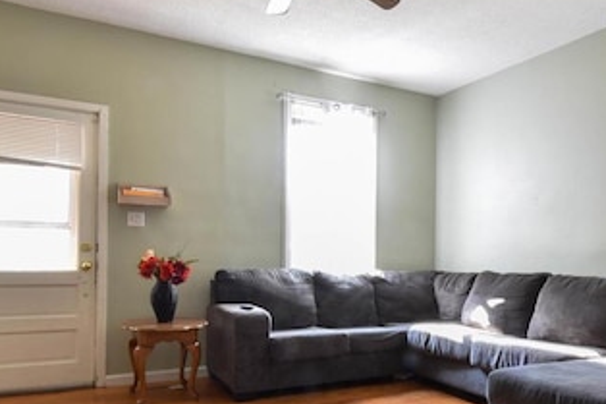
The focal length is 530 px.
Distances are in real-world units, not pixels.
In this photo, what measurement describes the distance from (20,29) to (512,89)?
3.72 m

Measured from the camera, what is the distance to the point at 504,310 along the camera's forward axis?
12.0 ft

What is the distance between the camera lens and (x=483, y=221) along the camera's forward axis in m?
4.75

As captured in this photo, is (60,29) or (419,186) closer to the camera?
(60,29)

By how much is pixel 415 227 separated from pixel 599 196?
206cm

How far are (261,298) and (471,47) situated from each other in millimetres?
2613

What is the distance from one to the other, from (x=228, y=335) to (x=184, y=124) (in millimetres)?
1796

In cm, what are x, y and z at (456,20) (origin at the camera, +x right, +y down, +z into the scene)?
(112, -128, 379)

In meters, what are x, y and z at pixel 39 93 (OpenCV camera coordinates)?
(-1.77, -0.71, 4.31)

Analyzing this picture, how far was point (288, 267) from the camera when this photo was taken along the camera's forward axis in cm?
472

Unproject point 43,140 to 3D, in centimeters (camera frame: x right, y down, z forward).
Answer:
(-174, -39, 426)

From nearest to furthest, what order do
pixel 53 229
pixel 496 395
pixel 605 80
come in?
pixel 496 395 < pixel 605 80 < pixel 53 229

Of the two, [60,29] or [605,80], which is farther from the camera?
[60,29]

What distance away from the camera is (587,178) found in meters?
3.66

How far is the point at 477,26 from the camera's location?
384cm

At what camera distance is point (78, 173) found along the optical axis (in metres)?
4.34

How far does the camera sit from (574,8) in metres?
3.43

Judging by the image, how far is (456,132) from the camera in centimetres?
522

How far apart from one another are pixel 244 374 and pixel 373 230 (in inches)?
81.3

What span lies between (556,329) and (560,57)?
2190 millimetres

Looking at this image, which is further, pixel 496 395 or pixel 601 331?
pixel 601 331

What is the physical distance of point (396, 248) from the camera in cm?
521

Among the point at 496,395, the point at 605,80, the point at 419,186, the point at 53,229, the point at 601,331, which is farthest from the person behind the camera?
the point at 419,186
